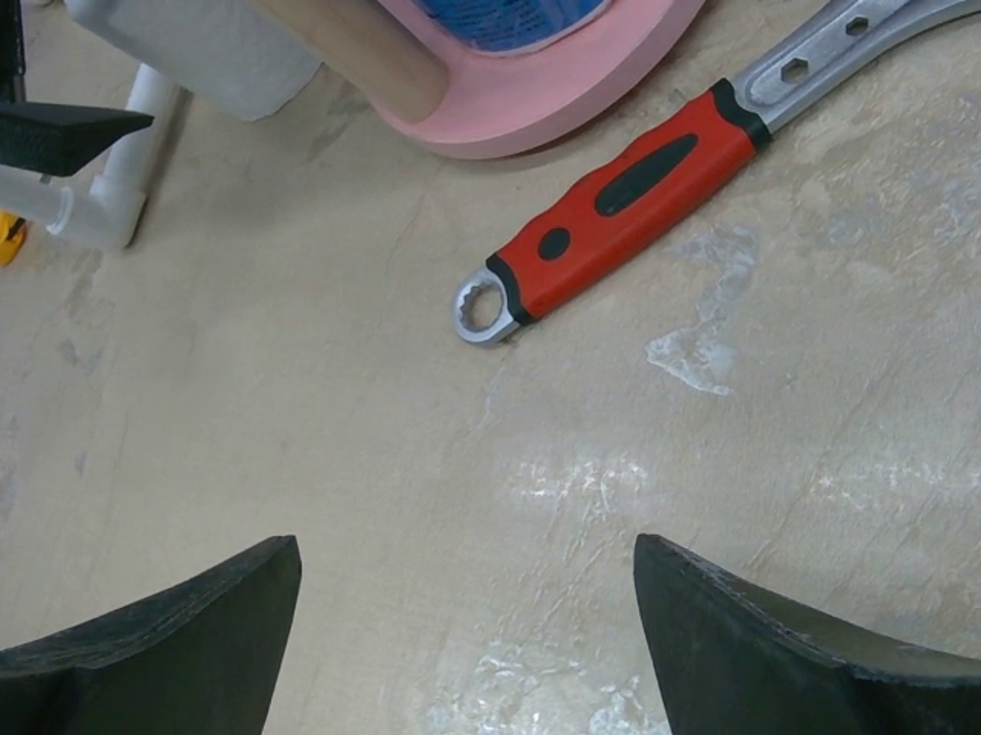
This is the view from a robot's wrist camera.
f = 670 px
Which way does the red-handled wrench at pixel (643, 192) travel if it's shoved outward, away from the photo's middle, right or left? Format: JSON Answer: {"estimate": "right"}
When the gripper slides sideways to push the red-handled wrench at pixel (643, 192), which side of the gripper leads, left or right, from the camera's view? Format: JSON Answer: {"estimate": "right"}
